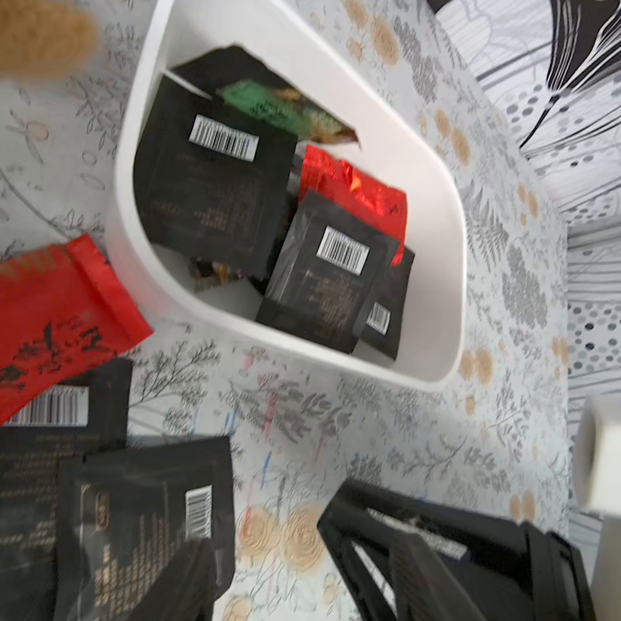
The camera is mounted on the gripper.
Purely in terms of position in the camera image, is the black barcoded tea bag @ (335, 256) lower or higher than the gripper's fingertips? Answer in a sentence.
The black barcoded tea bag @ (335, 256) is higher in the camera image.
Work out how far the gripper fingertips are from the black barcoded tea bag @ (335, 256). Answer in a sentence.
The Euclidean distance from the gripper fingertips to the black barcoded tea bag @ (335, 256) is 0.172 metres.
